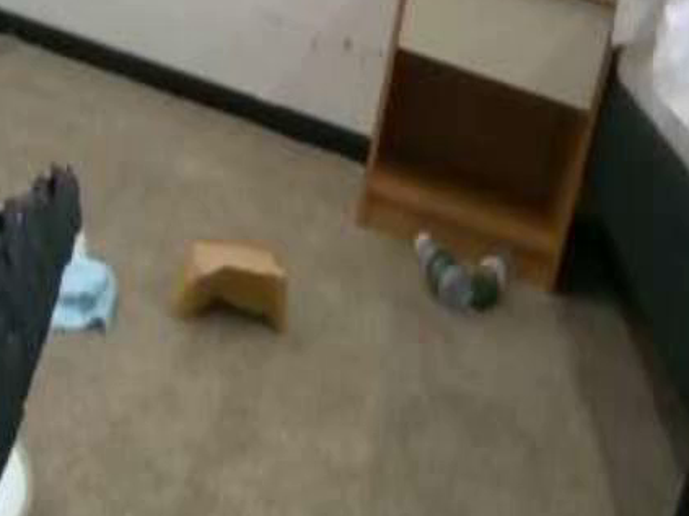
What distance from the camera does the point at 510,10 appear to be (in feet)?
4.608

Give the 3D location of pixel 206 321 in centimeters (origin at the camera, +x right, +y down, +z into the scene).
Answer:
(-19.3, 6.6, 112.7)

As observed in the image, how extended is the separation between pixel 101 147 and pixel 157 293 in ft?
1.497

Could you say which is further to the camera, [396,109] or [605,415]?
[396,109]

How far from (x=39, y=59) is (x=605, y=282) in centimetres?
128.9

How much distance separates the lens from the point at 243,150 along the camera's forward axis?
1675 millimetres

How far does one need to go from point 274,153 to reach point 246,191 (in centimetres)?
20.8

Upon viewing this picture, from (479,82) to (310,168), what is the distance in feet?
1.266

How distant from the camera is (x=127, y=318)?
108.2cm

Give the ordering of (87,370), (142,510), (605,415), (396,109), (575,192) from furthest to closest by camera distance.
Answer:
(396,109) > (575,192) > (605,415) > (87,370) > (142,510)

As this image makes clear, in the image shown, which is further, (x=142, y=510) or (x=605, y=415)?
(x=605, y=415)

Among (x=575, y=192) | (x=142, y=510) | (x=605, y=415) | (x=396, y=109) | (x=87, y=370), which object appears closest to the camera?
(x=142, y=510)

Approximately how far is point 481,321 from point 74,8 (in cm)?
111.5

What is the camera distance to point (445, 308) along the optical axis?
1344mm

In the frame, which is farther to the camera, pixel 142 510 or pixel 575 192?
pixel 575 192

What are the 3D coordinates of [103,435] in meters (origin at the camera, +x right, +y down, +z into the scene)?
(-0.266, 0.146, 0.887)

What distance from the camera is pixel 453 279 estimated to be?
1337 millimetres

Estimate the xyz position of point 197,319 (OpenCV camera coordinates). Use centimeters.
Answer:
(-20.4, 6.4, 112.1)

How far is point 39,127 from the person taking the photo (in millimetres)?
1499

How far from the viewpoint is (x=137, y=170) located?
4.816ft

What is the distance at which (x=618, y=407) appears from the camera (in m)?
1.231

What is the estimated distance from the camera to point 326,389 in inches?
42.30

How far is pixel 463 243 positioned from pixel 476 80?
306 millimetres
